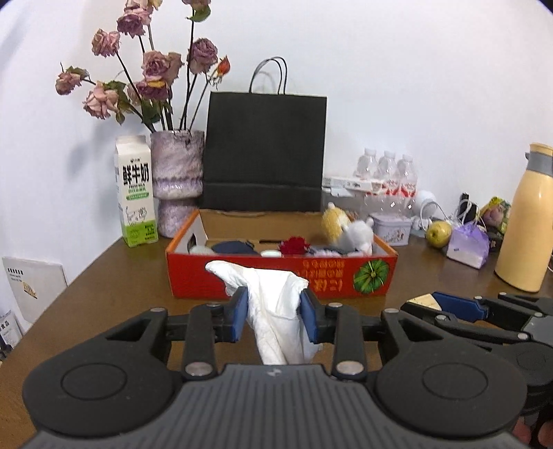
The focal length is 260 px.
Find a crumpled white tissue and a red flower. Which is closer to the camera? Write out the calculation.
Crumpled white tissue: pixel (277, 311), depth: about 13.4 cm
Red flower: pixel (294, 245), depth: about 45.8 cm
Depths: 13.4 < 45.8
Closer: crumpled white tissue
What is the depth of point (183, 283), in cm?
32.9
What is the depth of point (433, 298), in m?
0.192
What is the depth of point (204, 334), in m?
0.077
